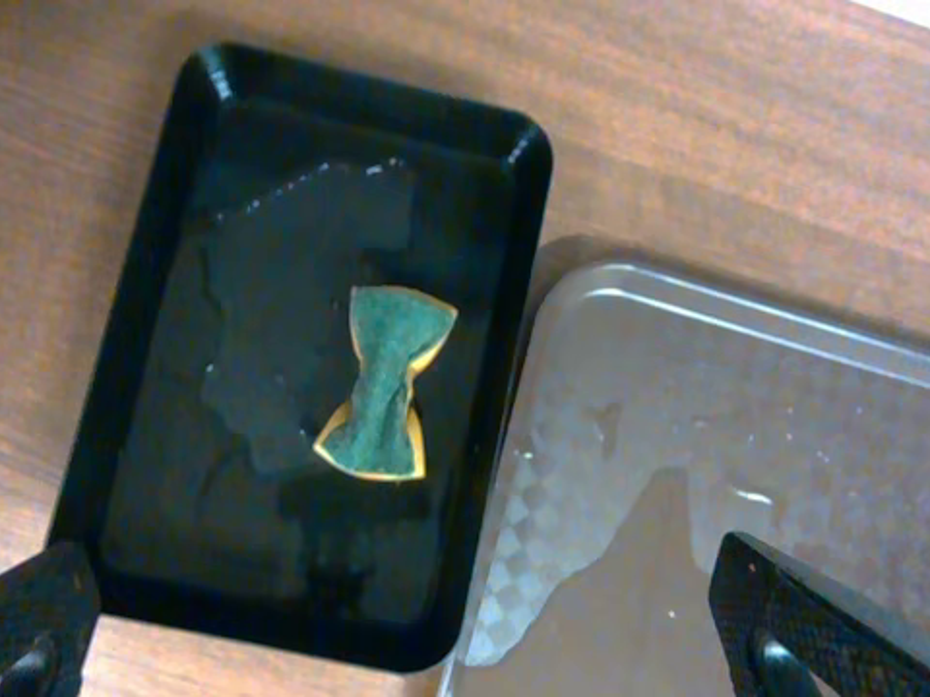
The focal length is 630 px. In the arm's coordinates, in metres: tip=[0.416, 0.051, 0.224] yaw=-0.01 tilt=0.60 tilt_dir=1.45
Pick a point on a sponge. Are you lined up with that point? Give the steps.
Sponge: at (371, 442)
Spot straight below the gripper: (373, 480)
Gap right in the picture ≈ -0.002 m
Gap up in the picture ≈ 0.019 m
Picture right, in the arm's axes = (cos(yaw), sin(yaw)) = (cos(-0.01), sin(-0.01)) = (1.000, -0.010)
Picture up, in the arm's axes = (-sin(yaw), cos(yaw)) = (0.010, 1.000)
Move = gap right × picture right + gap up × picture up = -0.002 × (1.000, -0.010) + 0.019 × (0.010, 1.000) = (-0.002, 0.019) m
New position = tip + move = (0.416, 0.051) + (-0.002, 0.019) = (0.414, 0.070) m
Distance to move = √((-0.002)² + 0.019²) = 0.019 m
Lined up (within 0.02 m)? 0.019 < 0.02, so yes
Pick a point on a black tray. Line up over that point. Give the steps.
Black tray: at (340, 181)
Spot straight below the gripper: (373, 480)
Gap right in the picture ≈ -0.022 m
Gap up in the picture ≈ 0.160 m
Picture right, in the arm's axes = (cos(yaw), sin(yaw)) = (cos(-0.01), sin(-0.01)) = (1.000, -0.010)
Picture up, in the arm's axes = (-sin(yaw), cos(yaw)) = (0.010, 1.000)
Move = gap right × picture right + gap up × picture up = -0.022 × (1.000, -0.010) + 0.160 × (0.010, 1.000) = (-0.020, 0.160) m
New position = tip + move = (0.416, 0.051) + (-0.020, 0.160) = (0.396, 0.211) m
Distance to move = √((-0.020)² + 0.160²) = 0.161 m
Lined up to begin with (within 0.02 m)? 0.161 ≥ 0.02, so no
